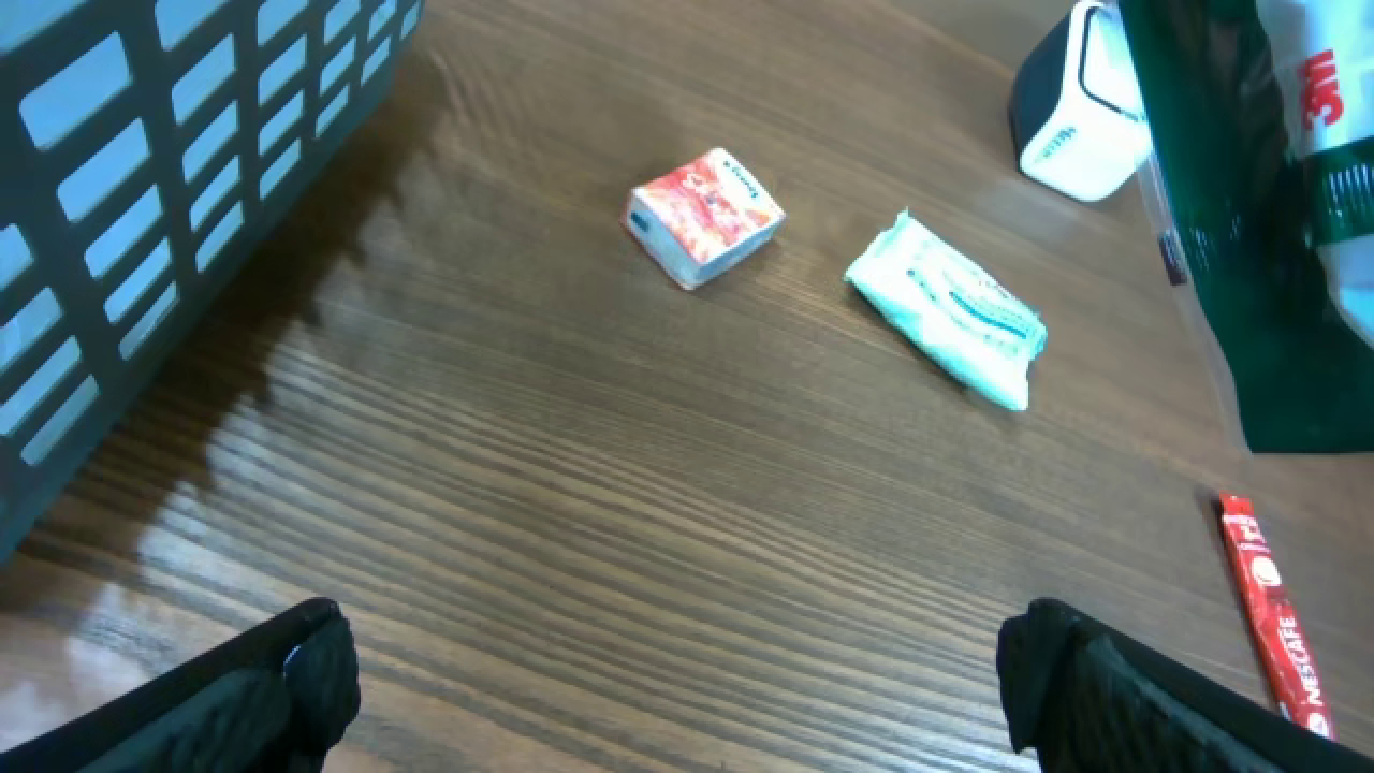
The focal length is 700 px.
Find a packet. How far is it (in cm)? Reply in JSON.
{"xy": [937, 297], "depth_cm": 38.6}
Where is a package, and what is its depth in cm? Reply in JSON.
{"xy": [703, 215], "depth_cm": 35.2}
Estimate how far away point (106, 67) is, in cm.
13.9
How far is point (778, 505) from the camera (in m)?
0.319
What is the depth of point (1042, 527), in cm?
37.4
